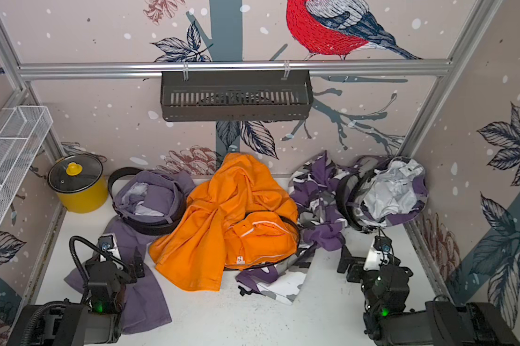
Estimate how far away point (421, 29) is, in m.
0.89
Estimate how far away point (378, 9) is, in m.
0.86
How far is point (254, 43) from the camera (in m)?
0.93
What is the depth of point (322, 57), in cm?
95.2
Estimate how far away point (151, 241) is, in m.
1.04
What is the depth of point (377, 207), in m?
1.09
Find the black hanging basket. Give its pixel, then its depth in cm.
(199, 96), 108.2 cm
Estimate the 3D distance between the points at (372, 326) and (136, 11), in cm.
92.9
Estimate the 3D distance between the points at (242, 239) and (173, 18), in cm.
63.5
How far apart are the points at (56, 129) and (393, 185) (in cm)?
114.9
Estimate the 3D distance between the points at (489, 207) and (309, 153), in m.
0.54
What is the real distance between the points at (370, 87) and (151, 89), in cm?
65.6
